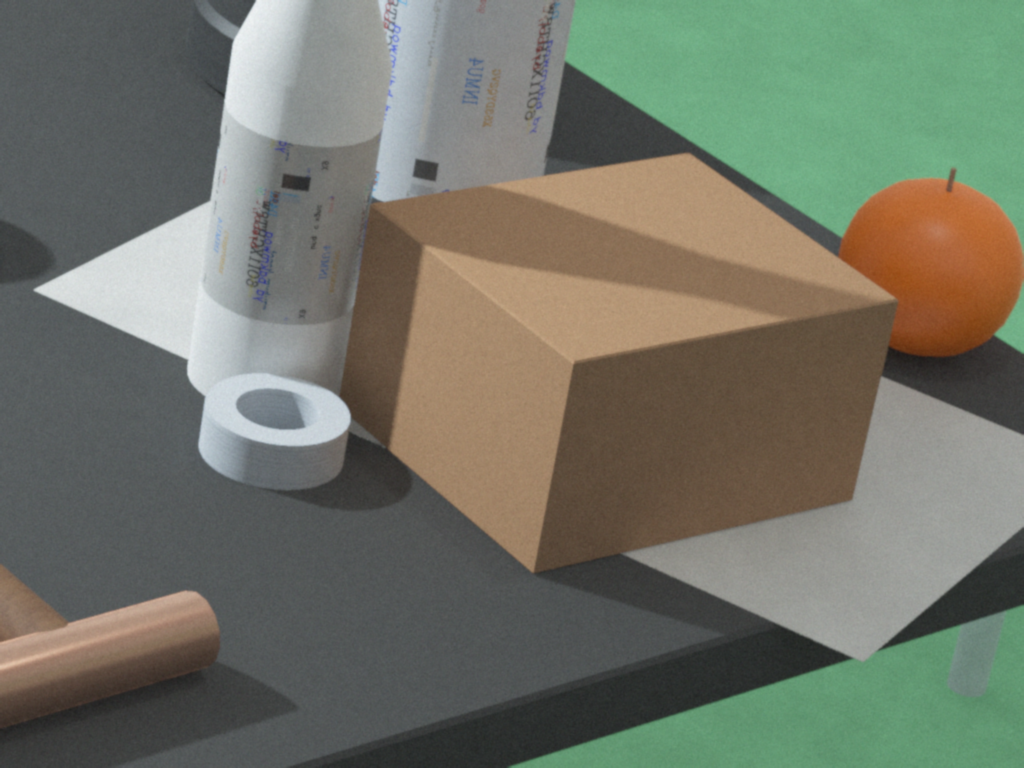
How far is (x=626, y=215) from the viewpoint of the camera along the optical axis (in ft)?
5.078

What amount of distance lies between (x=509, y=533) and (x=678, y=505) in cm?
6.7

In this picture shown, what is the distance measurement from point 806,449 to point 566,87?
38.7 centimetres

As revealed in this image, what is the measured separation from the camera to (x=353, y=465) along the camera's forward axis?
5.001ft

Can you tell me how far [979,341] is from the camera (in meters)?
1.667

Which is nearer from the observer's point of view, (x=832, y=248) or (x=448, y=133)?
(x=448, y=133)

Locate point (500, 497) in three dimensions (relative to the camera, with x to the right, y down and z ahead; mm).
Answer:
(-4, 42, 1482)

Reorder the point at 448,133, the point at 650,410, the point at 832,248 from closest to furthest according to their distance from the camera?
the point at 650,410
the point at 448,133
the point at 832,248

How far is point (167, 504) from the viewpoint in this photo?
1.476 m

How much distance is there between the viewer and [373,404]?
1.541 m

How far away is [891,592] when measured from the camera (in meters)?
1.505

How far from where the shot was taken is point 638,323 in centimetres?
146.8

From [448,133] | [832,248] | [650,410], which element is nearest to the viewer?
[650,410]

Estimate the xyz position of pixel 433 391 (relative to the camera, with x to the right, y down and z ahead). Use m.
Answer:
(-0.029, 0.003, 1.507)

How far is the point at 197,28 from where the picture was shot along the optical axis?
180.5cm

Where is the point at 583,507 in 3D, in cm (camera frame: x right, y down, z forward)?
(2.6, 4.5, 147.2)

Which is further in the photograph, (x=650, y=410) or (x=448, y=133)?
(x=448, y=133)

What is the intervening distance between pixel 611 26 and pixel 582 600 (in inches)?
93.75

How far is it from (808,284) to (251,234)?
0.689ft

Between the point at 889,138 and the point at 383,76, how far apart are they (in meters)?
2.218

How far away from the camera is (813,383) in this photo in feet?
4.972

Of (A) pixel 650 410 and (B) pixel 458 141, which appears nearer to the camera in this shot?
(A) pixel 650 410
